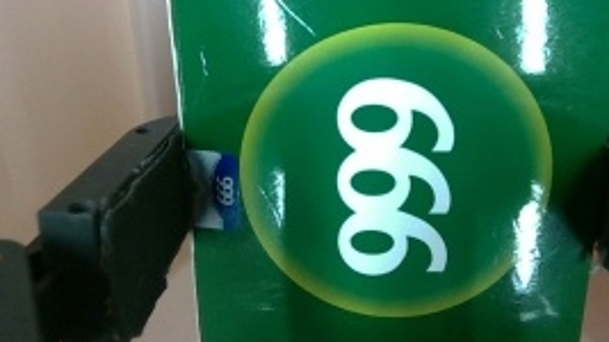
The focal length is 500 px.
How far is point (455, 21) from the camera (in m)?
0.078
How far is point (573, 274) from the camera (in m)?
0.088
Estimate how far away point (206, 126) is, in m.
0.087
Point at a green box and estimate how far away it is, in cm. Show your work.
Pixel: (398, 51)
Opposite edges: (195, 149), (603, 149)
Span in the image = 603 - 195 = 408 px
True span ≈ 7.0 cm
Depth = focal length * true span / span in the image = 500 * 7.0 / 408 = 8.6 cm
